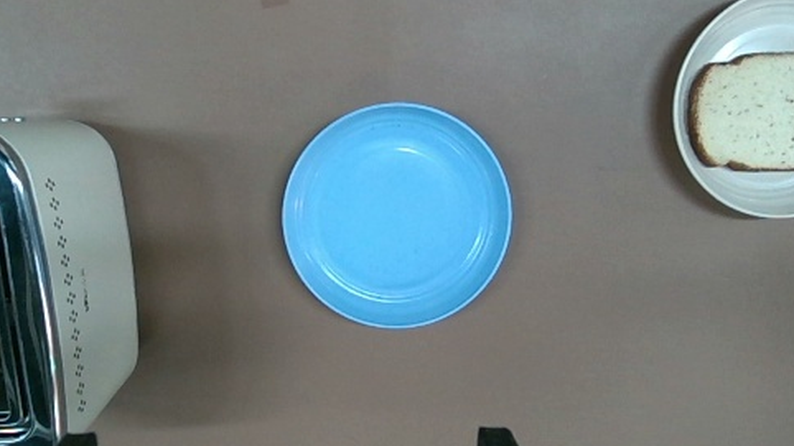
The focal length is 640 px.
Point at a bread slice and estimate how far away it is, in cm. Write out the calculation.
Location: (773, 111)
Edge pixels: (770, 53), (770, 170)
Size in pixels = 170 - 53 = 117 px
Actual size ≈ 10.1 cm
Distance = focal length * actual size / size in pixels = 640 * 10.1 / 117 = 55.2 cm
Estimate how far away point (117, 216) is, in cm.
54.3
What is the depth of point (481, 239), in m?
0.57
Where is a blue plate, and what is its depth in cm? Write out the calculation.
Location: (396, 195)
Edge pixels: (284, 215), (511, 215)
Size in pixels = 511 - 284 = 227 px
Actual size ≈ 20.0 cm
Distance = focal length * actual size / size in pixels = 640 * 20.0 / 227 = 56.4 cm
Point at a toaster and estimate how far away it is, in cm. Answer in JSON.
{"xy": [4, 206], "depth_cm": 39.7}
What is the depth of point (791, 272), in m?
0.58
